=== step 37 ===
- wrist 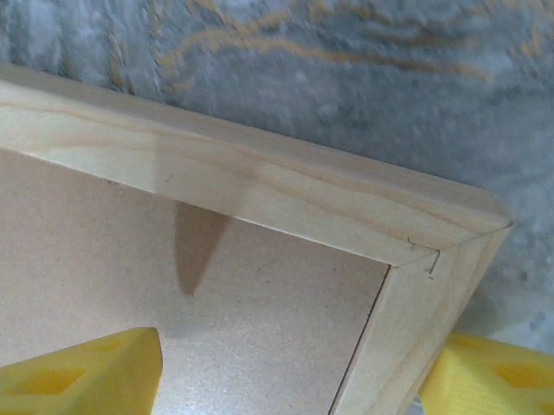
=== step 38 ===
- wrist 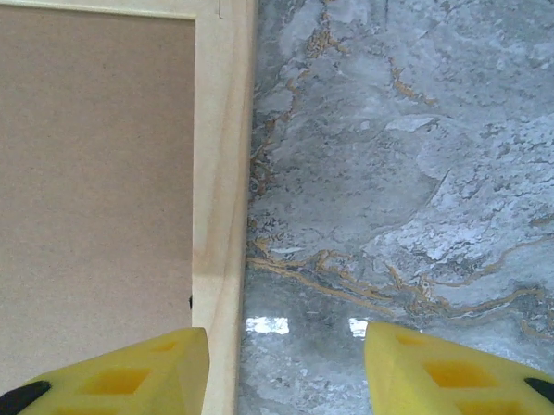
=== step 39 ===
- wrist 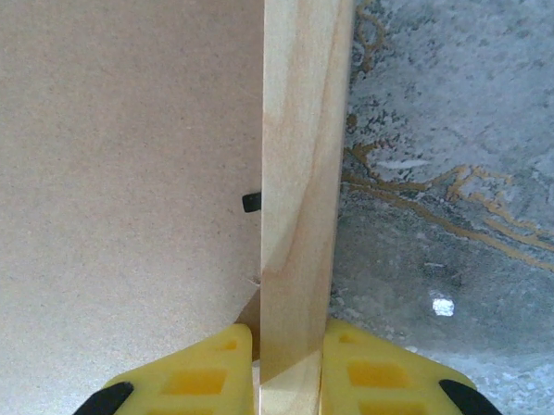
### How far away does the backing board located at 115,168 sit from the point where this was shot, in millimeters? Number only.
97

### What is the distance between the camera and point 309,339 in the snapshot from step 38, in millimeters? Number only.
135

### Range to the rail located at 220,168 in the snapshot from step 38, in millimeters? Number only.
113

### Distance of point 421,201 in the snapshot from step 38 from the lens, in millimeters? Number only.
120

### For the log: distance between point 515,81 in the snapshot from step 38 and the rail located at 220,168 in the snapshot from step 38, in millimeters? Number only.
95

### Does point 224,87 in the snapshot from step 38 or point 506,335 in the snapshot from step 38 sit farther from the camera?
point 506,335 in the snapshot from step 38

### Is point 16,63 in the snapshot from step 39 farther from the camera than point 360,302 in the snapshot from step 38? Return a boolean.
false

